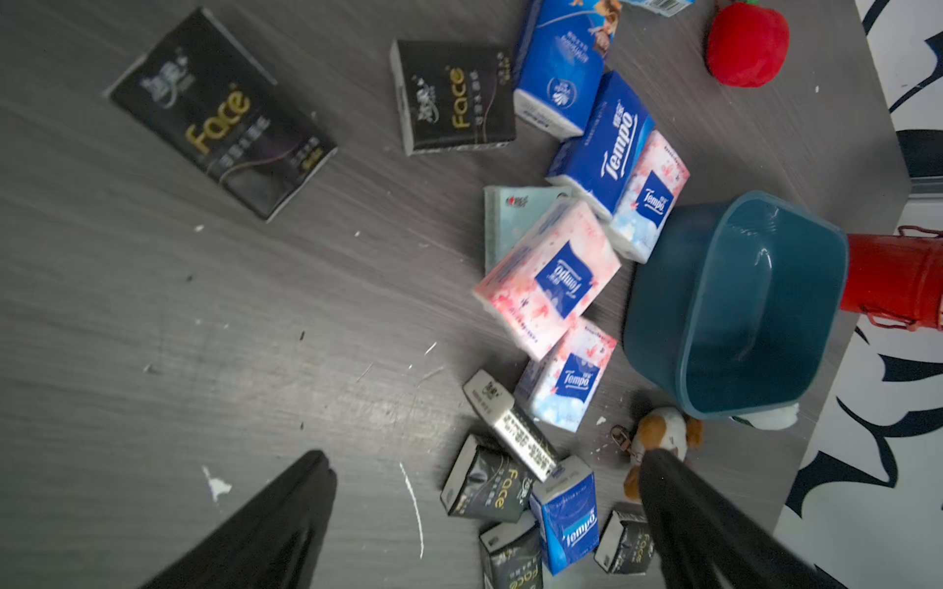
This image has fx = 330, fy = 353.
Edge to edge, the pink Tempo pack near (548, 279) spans 5.1 centimeters.
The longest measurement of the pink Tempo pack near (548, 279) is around 7.2 centimeters.
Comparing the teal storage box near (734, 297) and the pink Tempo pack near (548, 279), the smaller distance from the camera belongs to the pink Tempo pack.
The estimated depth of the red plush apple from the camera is 25.3 centimeters.
